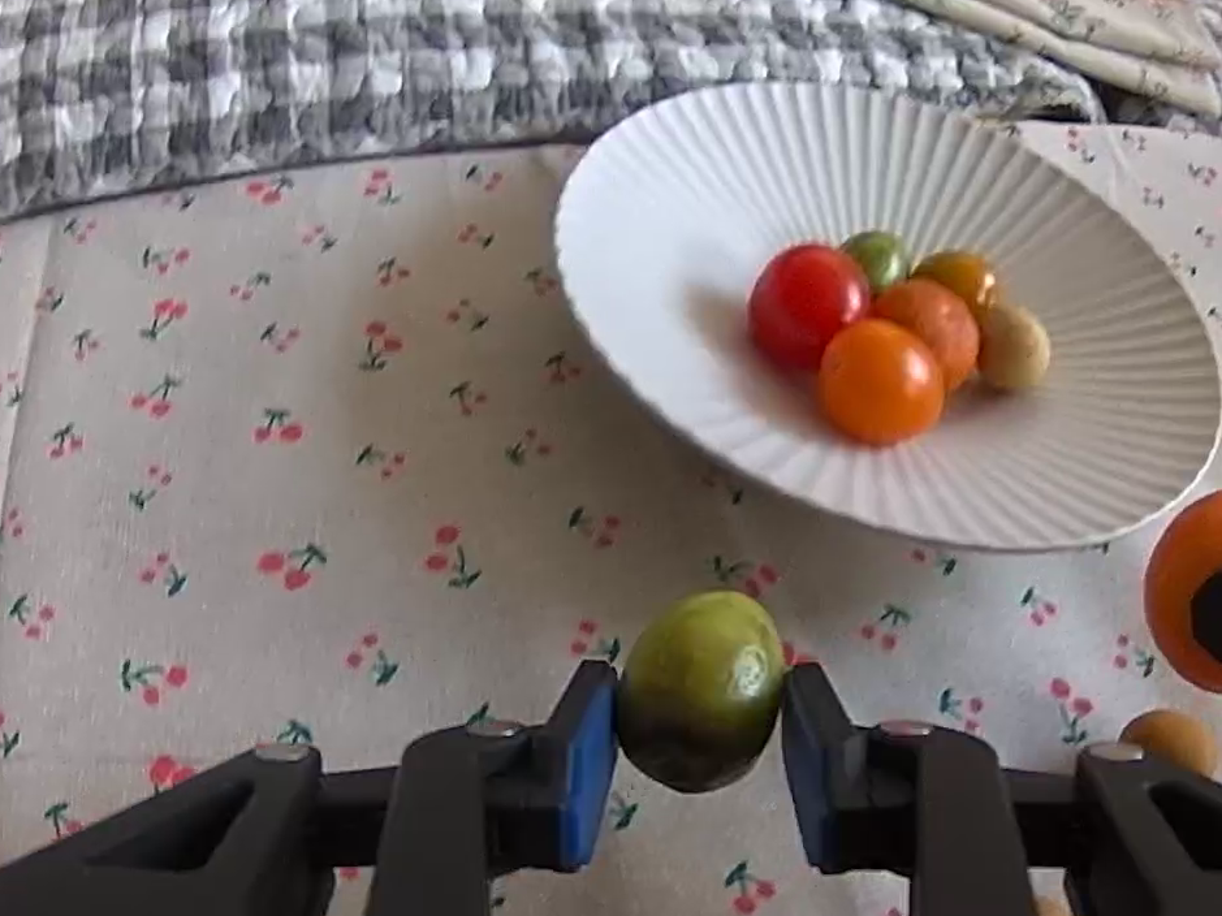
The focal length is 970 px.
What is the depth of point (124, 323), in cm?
27.5
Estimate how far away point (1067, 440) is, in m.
0.280
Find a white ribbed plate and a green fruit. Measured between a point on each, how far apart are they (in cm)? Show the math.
White ribbed plate: at (1080, 482), depth: about 25.8 cm
Green fruit: at (703, 690), depth: about 14.0 cm
Gap in the image plane: about 11.0 cm
Depth gap = 25.8 - 14.0 = 11.8 cm
Distance = sqrt(gap in the image plane^2 + depth gap^2) = sqrt(11.0^2 + 11.8^2) = 16.1 cm
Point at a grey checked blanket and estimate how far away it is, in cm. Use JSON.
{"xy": [195, 13], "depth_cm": 31.0}
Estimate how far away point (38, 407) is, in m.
0.247
